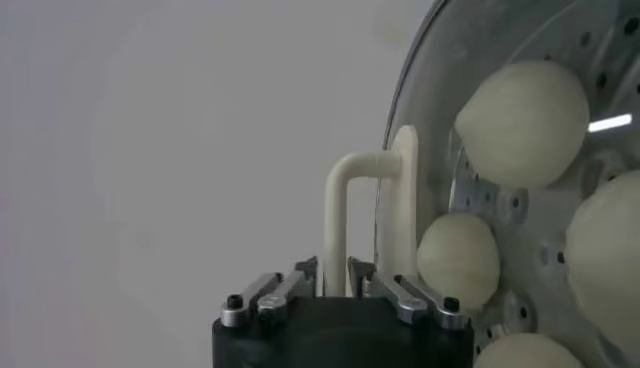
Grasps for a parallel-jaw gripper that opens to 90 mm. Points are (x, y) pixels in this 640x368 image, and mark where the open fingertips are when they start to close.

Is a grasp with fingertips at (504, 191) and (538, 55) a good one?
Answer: Yes

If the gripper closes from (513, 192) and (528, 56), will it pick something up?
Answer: Yes

